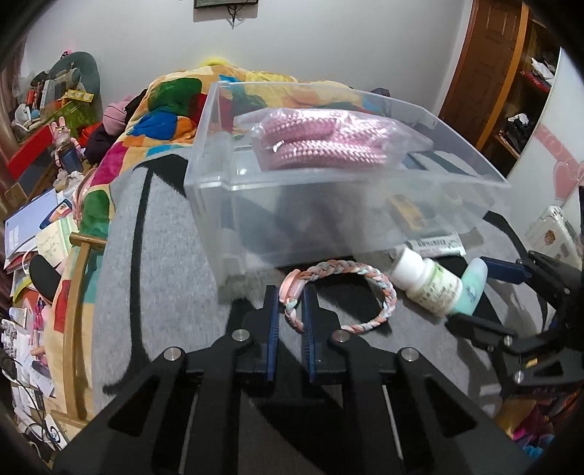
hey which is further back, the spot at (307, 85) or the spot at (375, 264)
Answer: The spot at (307, 85)
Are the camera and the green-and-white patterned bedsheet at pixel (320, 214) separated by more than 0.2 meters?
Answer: Not in the image
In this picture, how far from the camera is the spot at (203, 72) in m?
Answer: 0.525 meters
